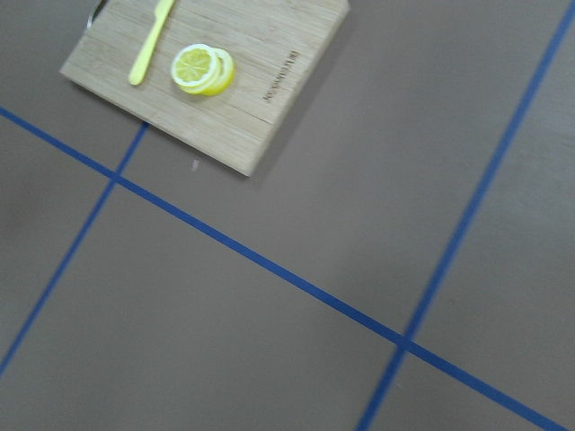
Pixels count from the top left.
What's the camera depth reading for pixel <399, 269> (centimetres)? Number only.
=> 41.2
pixel <432, 144> or pixel <52, 223> nearer to camera
=> pixel <432, 144>
Tell me if pixel <420, 396> is farther away than pixel <176, 304>.
=> No.
Estimate depth: pixel <327, 29>. [centimetres] Number only.
=> 48.5
how far between pixel <52, 223> and pixel <121, 274>
[centimetres] Number only.
=> 13.2
Not the pixel distance, the real one: how far is pixel <432, 144> from pixel <327, 29> (centimetres)? Number only.
=> 18.5
I want to know how far pixel <121, 274> is from the camera. [centimetres] Number only.
=> 49.4
